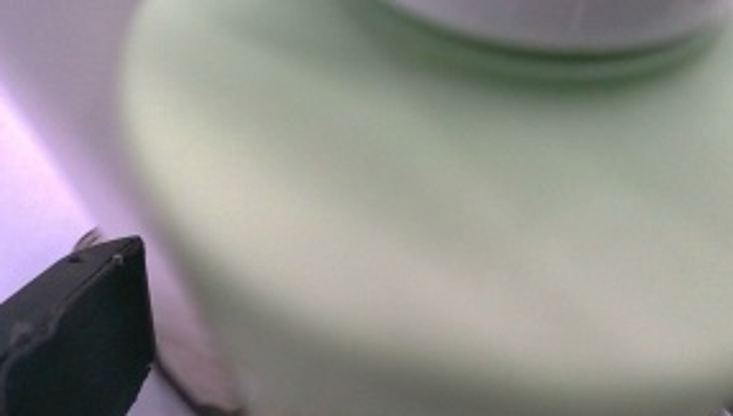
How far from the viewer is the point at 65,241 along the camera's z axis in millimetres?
260

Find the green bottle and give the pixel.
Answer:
(514, 236)

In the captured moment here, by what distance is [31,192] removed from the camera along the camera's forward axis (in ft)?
0.911

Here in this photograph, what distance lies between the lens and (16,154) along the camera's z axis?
29.3 centimetres

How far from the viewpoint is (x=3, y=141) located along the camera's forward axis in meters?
0.299

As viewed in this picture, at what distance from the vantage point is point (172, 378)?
21.8 cm

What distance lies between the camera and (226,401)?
0.213 meters

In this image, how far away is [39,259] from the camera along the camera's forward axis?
25.3 centimetres
